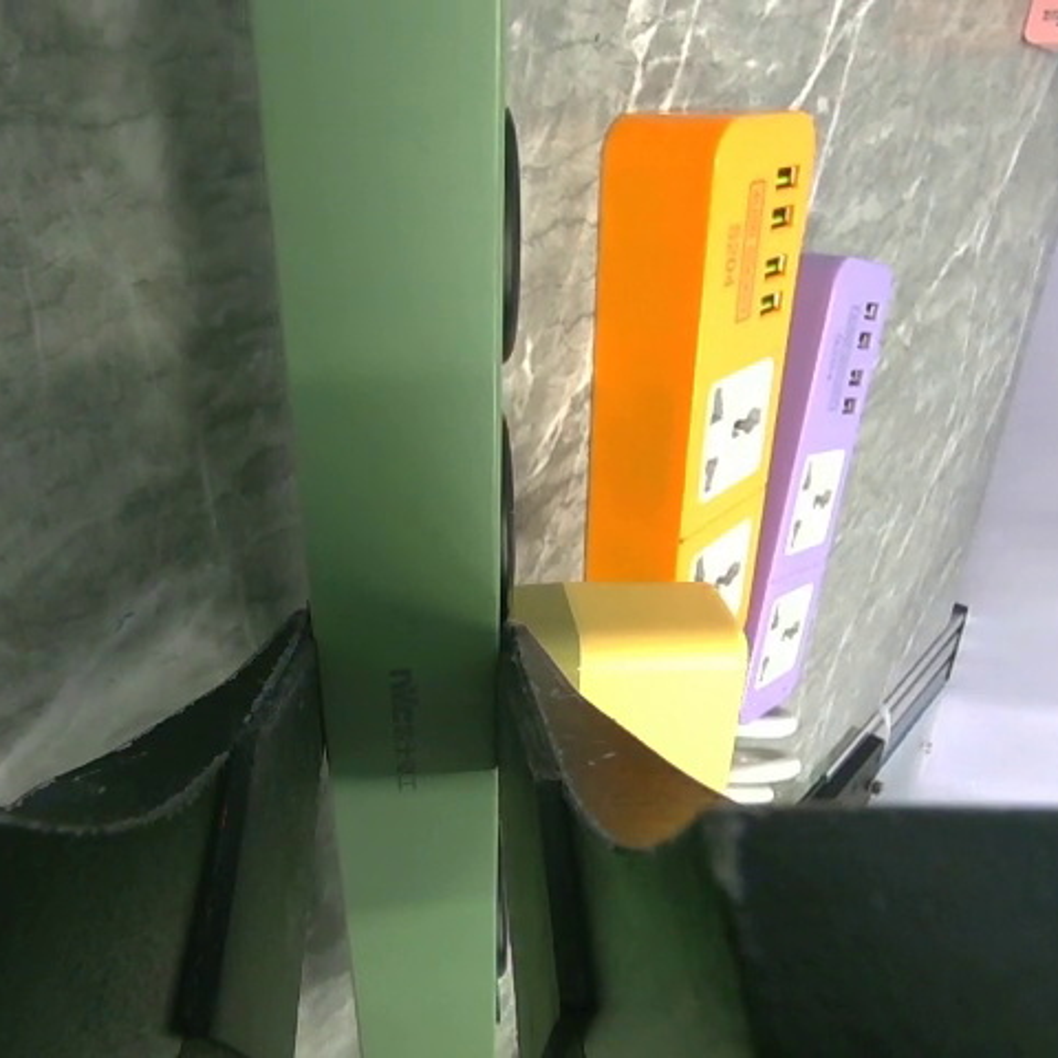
Of the two sideways gaps around the yellow adapter seen at (x=704, y=208), is the gap to the left border the larger one? -> yes
Which half of the photo could be discarded by mistake without losing the yellow adapter seen at (x=704, y=208), right or left? -> left
From the camera's view, the green power strip seen at (x=380, y=89) is on which side of the purple power strip seen at (x=845, y=292): right or left? -> left
Which of the green power strip seen at (x=380, y=89) or the yellow adapter seen at (x=704, y=208) could a straight wire from the camera reach only using the longer length? -> the yellow adapter
If the wrist camera rolled 180 degrees about its lens axis, on which side of the purple power strip seen at (x=845, y=292) would the green power strip seen at (x=380, y=89) appear, left or right? -> right
